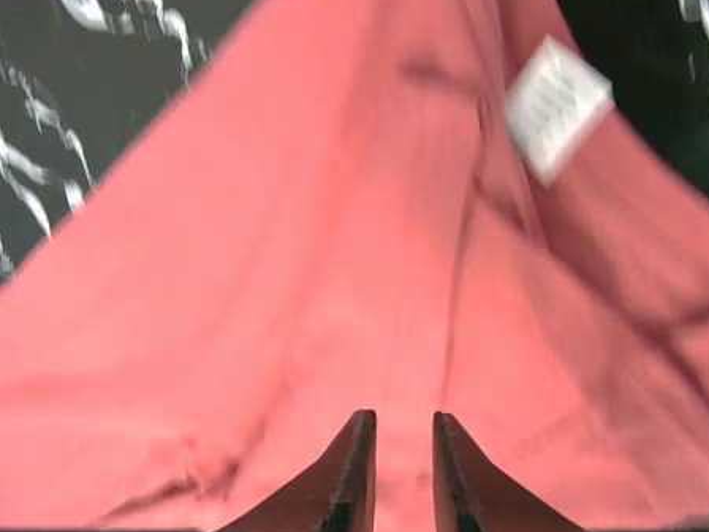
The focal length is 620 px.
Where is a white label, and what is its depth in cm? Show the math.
Pixel: (561, 108)
Opposite edges: (514, 82), (586, 140)
Size in pixels = √((586 - 514)² + (140 - 82)²) = 92 px
True size ≈ 3.0 cm
Depth = focal length × true size / size in pixels = 620 × 3.0 / 92 = 20.2 cm
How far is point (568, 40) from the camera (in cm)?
19.2
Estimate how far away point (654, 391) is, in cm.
23.0
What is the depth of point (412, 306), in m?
0.25
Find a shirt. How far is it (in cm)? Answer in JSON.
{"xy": [342, 274], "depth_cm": 25.4}
